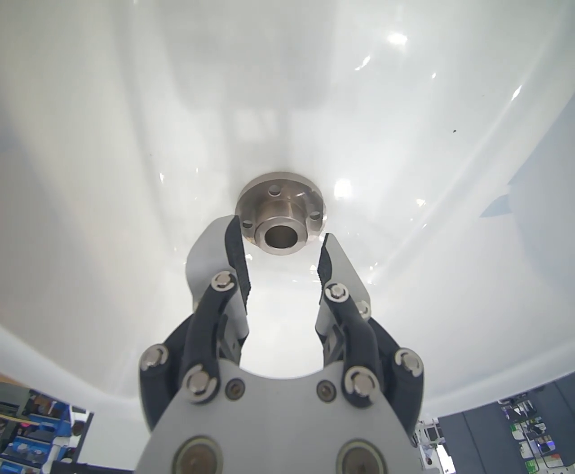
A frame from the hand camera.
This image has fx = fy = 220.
The metal flanged hub at pixel <281, 210> has a depth from the camera of 123 mm.
Taking depth into account, the metal flanged hub at pixel <281, 210> and the point at <249, 191> are 22 mm apart.
The vector from the point at <496, 227> to the point at <200, 151> has a length of 207 mm.
